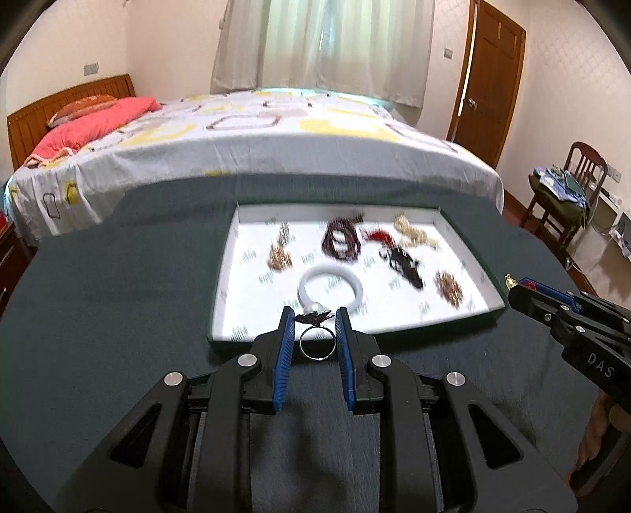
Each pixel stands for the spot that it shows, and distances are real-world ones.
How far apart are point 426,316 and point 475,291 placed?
10.2 centimetres

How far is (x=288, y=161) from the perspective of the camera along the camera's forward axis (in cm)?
52.1

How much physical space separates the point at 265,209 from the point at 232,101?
109.8cm

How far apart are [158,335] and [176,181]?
0.405m

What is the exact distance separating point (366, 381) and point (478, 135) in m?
2.623

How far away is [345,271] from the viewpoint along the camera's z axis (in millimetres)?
274

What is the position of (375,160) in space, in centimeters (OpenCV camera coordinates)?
(14.1, -22.3, 53.4)

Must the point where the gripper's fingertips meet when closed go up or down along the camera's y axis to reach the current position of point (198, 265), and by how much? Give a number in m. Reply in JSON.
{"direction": "up", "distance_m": 0.022}

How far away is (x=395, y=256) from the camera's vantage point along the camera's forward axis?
303mm

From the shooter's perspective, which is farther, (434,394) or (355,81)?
(355,81)

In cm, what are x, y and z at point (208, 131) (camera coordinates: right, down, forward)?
(-28.6, -32.7, 54.1)

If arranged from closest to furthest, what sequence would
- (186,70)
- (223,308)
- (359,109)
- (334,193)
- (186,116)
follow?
(223,308)
(334,193)
(186,116)
(359,109)
(186,70)

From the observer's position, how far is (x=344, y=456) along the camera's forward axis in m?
0.138

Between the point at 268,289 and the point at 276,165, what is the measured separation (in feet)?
1.182

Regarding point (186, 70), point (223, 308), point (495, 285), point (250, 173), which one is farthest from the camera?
point (186, 70)

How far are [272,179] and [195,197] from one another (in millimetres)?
164

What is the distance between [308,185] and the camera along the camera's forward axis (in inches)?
18.70

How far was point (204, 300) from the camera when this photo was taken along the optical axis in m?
0.237

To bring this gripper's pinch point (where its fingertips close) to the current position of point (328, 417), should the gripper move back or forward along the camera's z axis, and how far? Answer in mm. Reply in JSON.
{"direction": "forward", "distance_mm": 32}

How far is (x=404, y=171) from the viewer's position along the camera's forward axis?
21.66 inches

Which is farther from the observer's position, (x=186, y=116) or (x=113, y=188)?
(x=186, y=116)

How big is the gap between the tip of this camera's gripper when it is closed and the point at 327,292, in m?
0.130

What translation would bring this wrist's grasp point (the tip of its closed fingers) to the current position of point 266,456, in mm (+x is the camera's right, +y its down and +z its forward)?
(-37, 117, 2)

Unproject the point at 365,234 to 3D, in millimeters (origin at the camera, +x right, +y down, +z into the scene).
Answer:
(71, -28, 342)

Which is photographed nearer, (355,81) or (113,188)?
(113,188)

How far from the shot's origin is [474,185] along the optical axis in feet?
1.902

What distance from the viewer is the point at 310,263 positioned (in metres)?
0.291
